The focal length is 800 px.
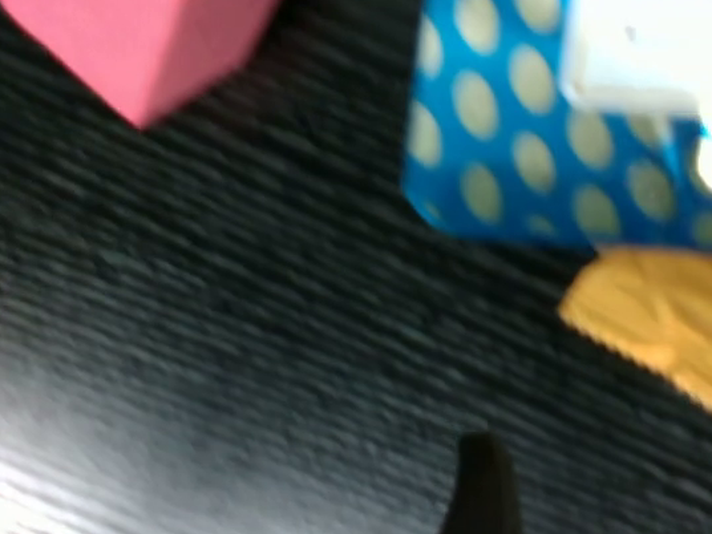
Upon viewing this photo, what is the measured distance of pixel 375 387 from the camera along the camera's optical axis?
187 mm

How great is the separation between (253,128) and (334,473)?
8.3cm

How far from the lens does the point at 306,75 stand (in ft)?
0.585

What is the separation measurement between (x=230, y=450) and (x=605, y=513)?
0.088 meters

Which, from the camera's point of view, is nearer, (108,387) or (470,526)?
(470,526)

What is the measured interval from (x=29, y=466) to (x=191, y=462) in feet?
0.130

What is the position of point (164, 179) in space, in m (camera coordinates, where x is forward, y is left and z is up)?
(0.184, 0.044, 0.020)

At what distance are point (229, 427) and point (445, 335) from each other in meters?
0.056

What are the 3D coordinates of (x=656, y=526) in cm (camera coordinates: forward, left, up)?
(18.3, -6.9, -5.9)

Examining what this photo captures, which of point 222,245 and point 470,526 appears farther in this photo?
point 222,245

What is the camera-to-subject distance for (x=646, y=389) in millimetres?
180

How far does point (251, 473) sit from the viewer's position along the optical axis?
191mm

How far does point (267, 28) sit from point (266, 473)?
0.337ft

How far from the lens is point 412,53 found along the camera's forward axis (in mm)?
175

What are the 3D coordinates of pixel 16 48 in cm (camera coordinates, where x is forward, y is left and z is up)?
(18.3, 7.6, 4.9)

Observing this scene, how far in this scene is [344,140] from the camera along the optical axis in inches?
7.09

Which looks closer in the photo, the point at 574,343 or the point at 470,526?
the point at 470,526

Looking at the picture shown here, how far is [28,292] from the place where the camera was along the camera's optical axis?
191 mm

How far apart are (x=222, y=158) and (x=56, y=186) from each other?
39 millimetres

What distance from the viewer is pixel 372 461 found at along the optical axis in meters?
0.189

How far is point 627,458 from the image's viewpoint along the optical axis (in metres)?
0.182
